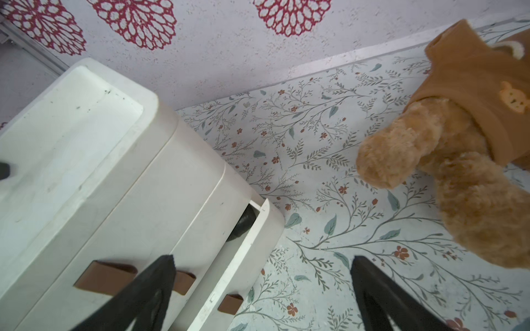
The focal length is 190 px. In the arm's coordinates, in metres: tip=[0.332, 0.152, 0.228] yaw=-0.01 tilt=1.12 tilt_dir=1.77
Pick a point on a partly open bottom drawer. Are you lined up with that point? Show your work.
Partly open bottom drawer: pixel (257, 243)
Where the gripper would land if lowered straight down: (326, 289)
Gap right in the image ≈ -0.073 m
Gap up in the image ≈ 0.047 m
Image right, in the arm's axes = (cos(yaw), sin(yaw)) = (cos(-0.01), sin(-0.01)) = (1.000, -0.010)
Image up, in the arm's axes = (-sin(yaw), cos(yaw)) = (0.010, 1.000)
Move = gap right × image right + gap up × image up = -0.073 × (1.000, -0.010) + 0.047 × (0.010, 1.000) = (-0.073, 0.048) m
Goal = tip + move = (0.332, 0.152) + (-0.073, 0.048) = (0.259, 0.200) m
Length of the move = √((-0.073)² + 0.048²) = 0.087 m
Lined up (within 0.02 m)? 0.087 ≥ 0.02, so no
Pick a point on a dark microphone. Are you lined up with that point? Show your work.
Dark microphone: pixel (244, 223)
Where the gripper would land if lowered straight down: (326, 289)
Gap right in the image ≈ -0.095 m
Gap up in the image ≈ 0.075 m
Image right, in the arm's axes = (cos(yaw), sin(yaw)) = (cos(-0.01), sin(-0.01)) = (1.000, -0.010)
Image up, in the arm's axes = (-sin(yaw), cos(yaw)) = (0.010, 1.000)
Move = gap right × image right + gap up × image up = -0.095 × (1.000, -0.010) + 0.075 × (0.010, 1.000) = (-0.094, 0.076) m
Goal = tip + move = (0.332, 0.152) + (-0.094, 0.076) = (0.238, 0.228) m
Length of the move = √((-0.094)² + 0.076²) = 0.121 m
Lined up (within 0.02 m)? 0.121 ≥ 0.02, so no
